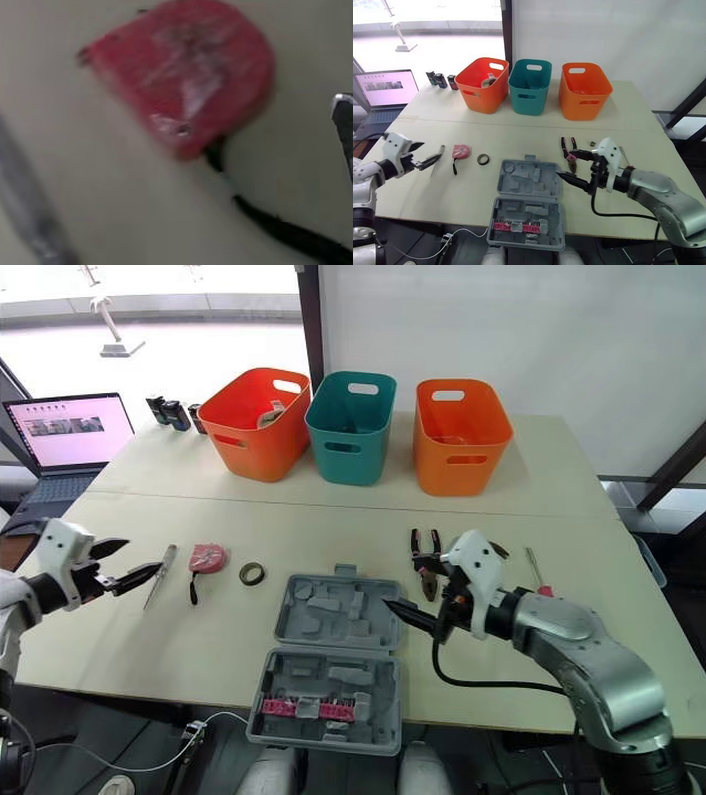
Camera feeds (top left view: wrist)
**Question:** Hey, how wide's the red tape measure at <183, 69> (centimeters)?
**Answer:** 5.6 cm.

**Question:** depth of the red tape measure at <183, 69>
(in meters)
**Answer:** 0.189 m.

